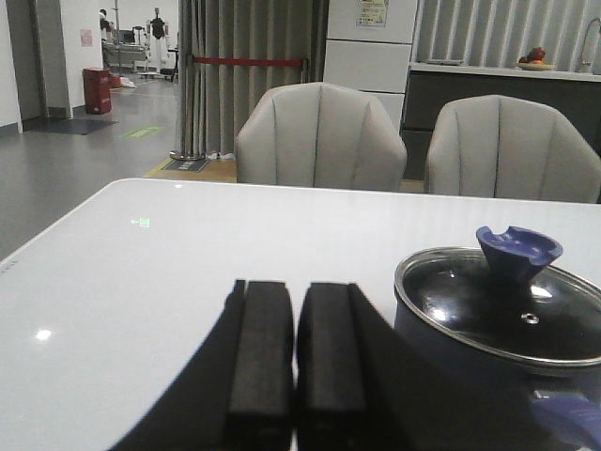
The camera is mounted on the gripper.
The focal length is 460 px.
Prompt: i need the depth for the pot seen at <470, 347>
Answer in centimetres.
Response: Approximately 30.2 cm

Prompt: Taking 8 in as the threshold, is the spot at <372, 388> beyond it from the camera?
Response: Nope

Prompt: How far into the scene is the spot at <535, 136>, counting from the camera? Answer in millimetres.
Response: Approximately 1331 mm

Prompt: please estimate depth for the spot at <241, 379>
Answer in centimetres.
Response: Approximately 8.2 cm

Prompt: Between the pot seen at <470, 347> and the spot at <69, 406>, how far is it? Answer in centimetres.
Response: Approximately 29.6 cm

